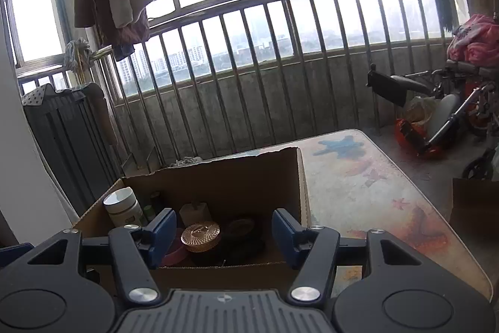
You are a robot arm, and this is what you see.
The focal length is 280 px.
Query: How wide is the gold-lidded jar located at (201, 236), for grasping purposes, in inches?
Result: Looks like 2.5 in.
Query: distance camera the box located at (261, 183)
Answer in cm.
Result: Maybe 48.7 cm.
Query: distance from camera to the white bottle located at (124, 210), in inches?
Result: That's 19.0 in.
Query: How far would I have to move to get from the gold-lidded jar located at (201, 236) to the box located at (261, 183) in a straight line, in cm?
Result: ~14.0 cm
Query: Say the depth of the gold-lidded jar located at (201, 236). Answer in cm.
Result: Approximately 43.9 cm.
